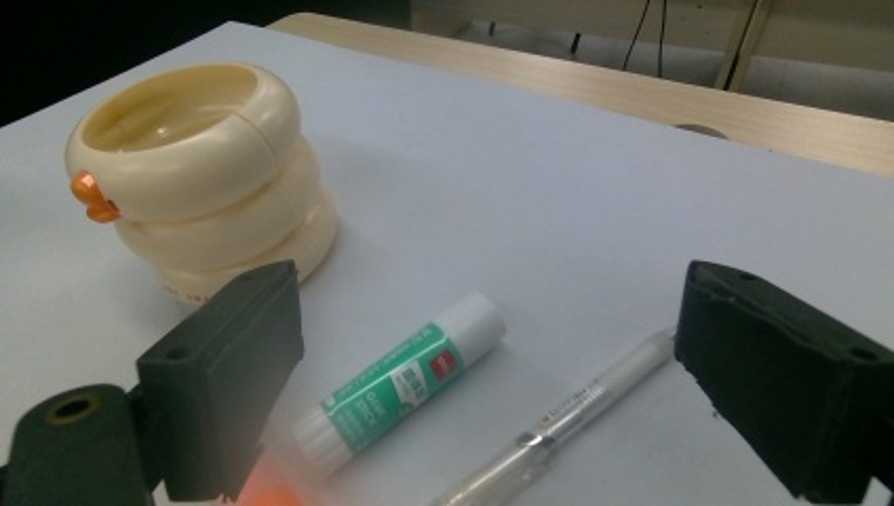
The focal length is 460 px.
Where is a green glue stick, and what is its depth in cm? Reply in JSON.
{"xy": [376, 399], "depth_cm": 17.8}
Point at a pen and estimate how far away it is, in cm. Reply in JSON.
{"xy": [492, 485], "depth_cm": 17.3}
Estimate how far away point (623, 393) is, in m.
0.189
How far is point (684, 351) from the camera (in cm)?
8.9
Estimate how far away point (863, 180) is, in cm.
26.1
